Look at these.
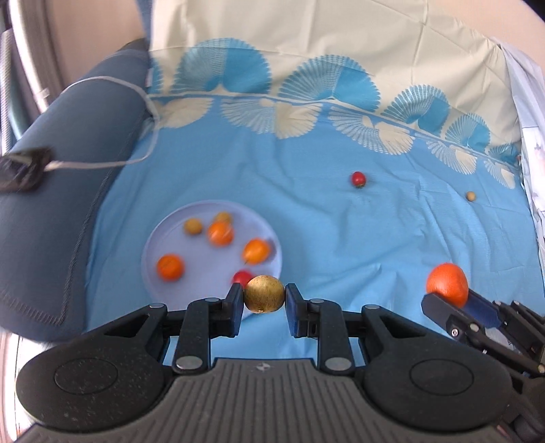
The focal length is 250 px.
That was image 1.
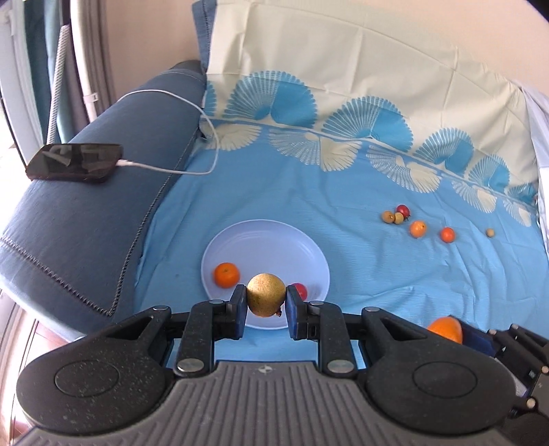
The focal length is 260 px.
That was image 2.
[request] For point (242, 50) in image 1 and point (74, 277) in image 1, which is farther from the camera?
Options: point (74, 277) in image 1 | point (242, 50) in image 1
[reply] point (242, 50) in image 1
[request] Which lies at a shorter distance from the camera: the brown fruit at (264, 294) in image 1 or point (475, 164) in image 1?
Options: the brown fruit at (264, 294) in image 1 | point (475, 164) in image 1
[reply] the brown fruit at (264, 294) in image 1
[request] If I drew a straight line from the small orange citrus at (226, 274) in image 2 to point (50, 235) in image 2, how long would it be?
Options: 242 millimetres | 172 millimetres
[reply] 242 millimetres
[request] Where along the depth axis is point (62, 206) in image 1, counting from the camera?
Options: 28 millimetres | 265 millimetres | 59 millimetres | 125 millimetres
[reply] 265 millimetres
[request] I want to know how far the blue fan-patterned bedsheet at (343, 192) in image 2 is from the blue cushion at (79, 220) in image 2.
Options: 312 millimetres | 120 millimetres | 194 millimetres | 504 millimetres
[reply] 504 millimetres
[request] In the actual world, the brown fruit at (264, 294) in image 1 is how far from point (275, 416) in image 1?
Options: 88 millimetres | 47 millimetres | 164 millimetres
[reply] 88 millimetres
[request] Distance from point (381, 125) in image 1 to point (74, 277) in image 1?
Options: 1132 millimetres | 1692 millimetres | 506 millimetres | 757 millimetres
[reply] 757 millimetres
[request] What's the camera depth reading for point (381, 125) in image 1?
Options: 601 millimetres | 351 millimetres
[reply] 601 millimetres
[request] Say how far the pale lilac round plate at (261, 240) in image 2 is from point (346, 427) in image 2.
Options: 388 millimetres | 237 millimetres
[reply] 388 millimetres
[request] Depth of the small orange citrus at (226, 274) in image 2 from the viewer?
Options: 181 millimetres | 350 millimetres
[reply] 350 millimetres
